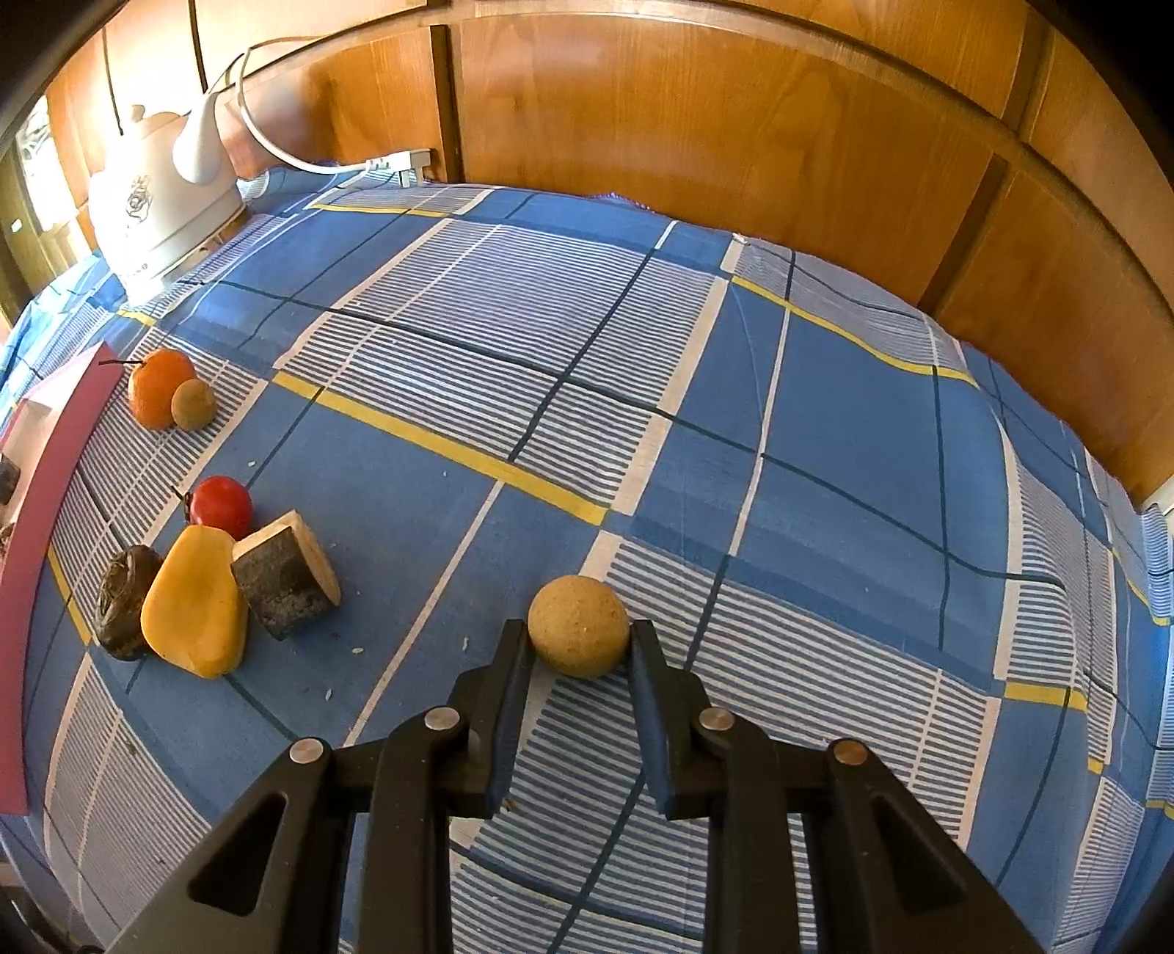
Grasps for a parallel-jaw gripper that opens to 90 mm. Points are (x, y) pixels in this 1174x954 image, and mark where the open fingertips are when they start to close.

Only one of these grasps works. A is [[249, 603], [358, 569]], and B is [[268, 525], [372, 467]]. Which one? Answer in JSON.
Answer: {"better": "A", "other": "slips"}

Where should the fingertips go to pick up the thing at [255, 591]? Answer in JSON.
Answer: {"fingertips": [[249, 616], [358, 545]]}

